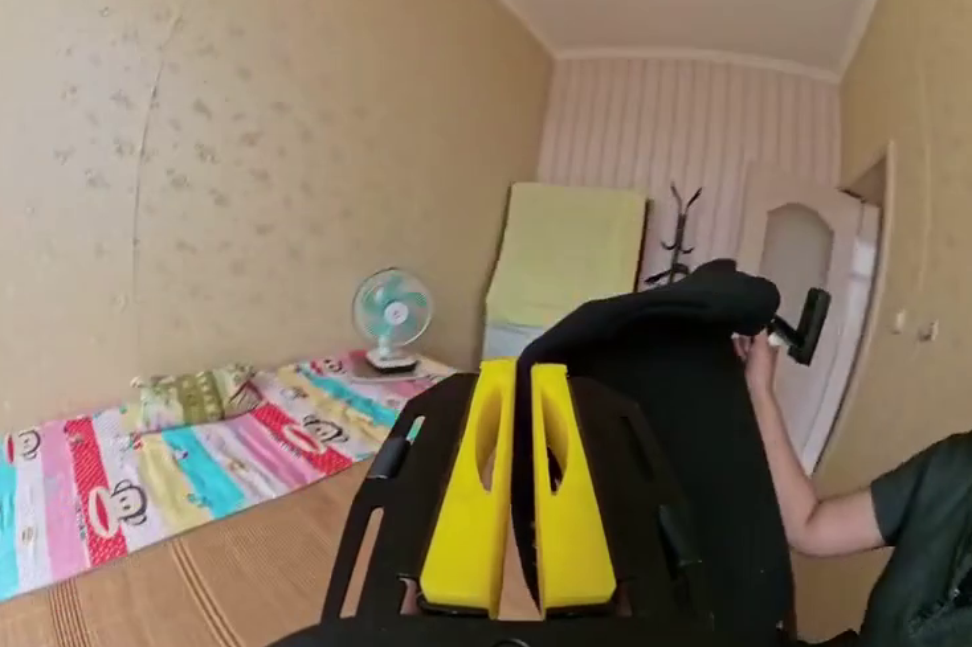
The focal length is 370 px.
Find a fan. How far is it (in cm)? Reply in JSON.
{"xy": [391, 310], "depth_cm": 171.1}
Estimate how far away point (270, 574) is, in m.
0.634
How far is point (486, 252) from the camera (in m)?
2.684
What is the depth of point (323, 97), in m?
1.305
